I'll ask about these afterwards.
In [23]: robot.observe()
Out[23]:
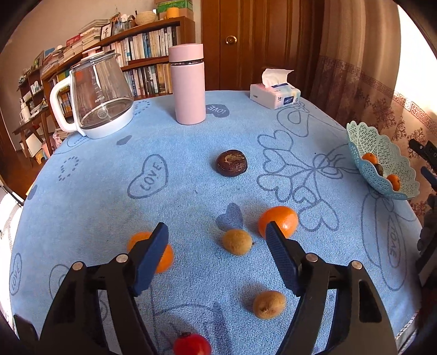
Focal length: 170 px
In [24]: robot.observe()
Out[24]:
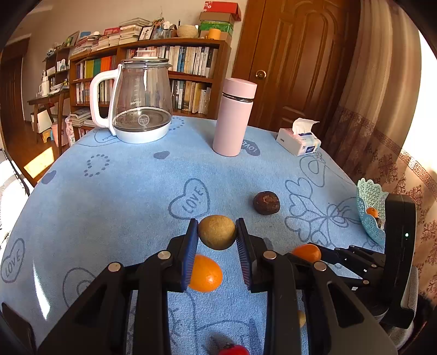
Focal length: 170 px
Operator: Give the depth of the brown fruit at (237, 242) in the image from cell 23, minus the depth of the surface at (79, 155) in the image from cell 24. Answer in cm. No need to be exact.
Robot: -11 cm
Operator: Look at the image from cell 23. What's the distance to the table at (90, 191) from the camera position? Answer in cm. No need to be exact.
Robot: approx. 20 cm
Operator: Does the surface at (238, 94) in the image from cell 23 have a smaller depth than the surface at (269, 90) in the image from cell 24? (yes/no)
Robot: yes
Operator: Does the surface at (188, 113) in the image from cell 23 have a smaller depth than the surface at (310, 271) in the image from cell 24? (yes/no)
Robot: no
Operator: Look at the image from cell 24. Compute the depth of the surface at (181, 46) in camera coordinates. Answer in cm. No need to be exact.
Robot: approx. 83 cm
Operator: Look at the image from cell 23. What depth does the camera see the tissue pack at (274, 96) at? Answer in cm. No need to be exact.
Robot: approx. 35 cm
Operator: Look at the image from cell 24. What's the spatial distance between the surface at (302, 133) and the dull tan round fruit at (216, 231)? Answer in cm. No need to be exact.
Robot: approx. 46 cm
